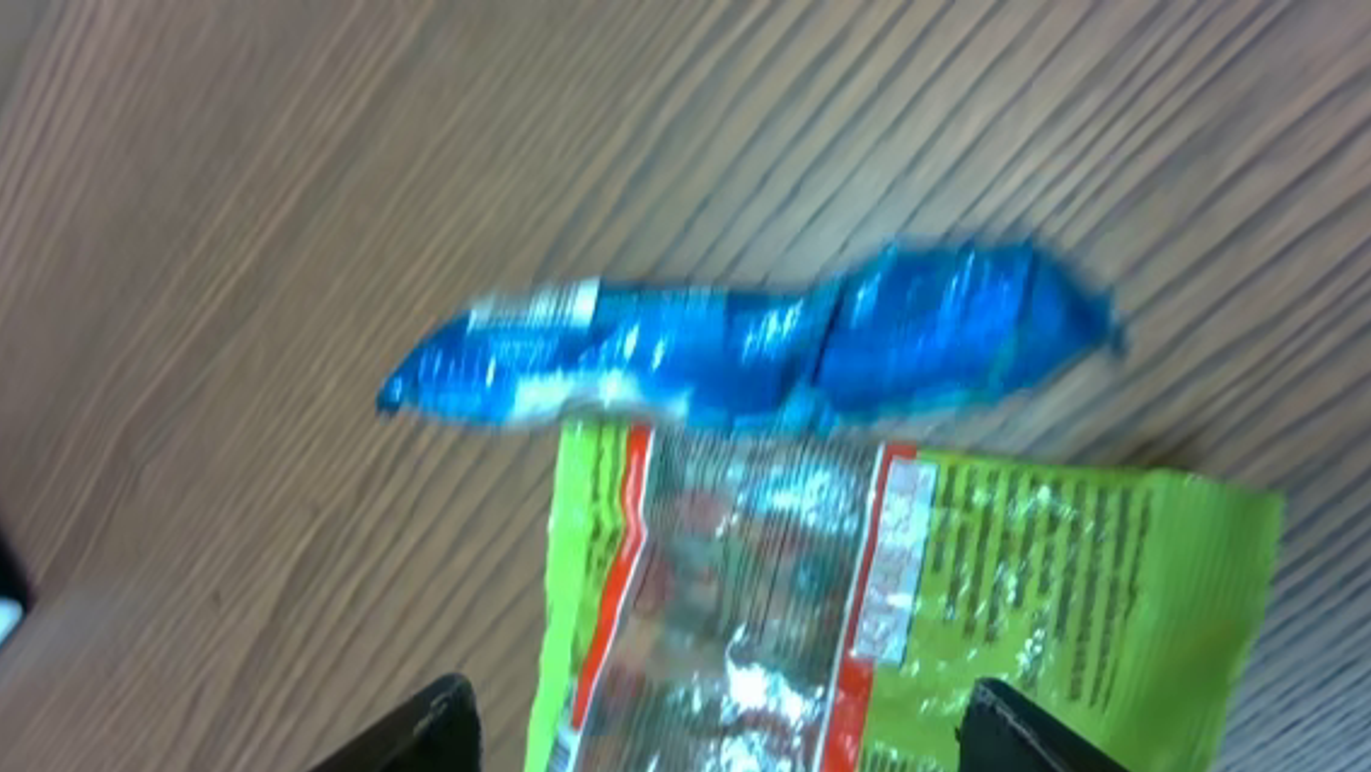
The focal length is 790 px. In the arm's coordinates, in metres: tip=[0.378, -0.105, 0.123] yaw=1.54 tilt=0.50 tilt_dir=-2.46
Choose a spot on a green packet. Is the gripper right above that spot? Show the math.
Green packet: at (801, 582)
Going straight down, the gripper lands at: (868, 539)
Error right in the picture ≈ -0.018 m
Error up in the picture ≈ -0.013 m
Picture right, in the arm's axes = (cos(yaw), sin(yaw)) = (cos(1.54), sin(1.54)) = (0.031, 1.000)
Picture up, in the arm's axes = (-sin(yaw), cos(yaw)) = (-1.000, 0.031)
Move = error right · picture right + error up · picture up = -0.018 · (0.031, 1.000) + (-0.013) · (-1.000, 0.031) = (0.012, -0.018) m
Target = tip + move = (0.378, -0.105) + (0.012, -0.018) = (0.390, -0.123) m
Distance to move = √(0.012² + (-0.018)²) = 0.022 m
Lined up (within 0.02 m)? 0.022 ≥ 0.02, so no
